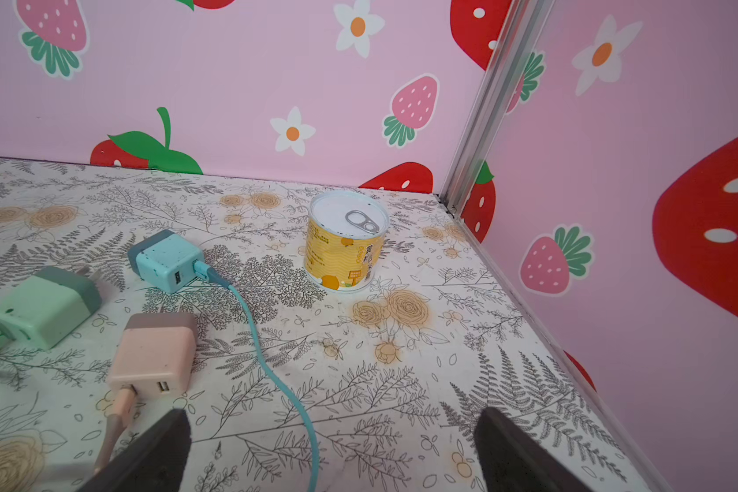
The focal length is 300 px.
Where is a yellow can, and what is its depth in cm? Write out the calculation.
Position in the image: (348, 219)
Opposite edges: (343, 290), (351, 192)
Apparent size = sqrt((351 - 343)**2 + (290 - 192)**2) = 98 px
Real size ~ 9.0 cm
Depth = focal length * real size / apparent size = 300 * 9.0 / 98 = 27.6 cm
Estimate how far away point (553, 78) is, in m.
0.34
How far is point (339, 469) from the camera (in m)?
0.17
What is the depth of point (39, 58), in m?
0.35
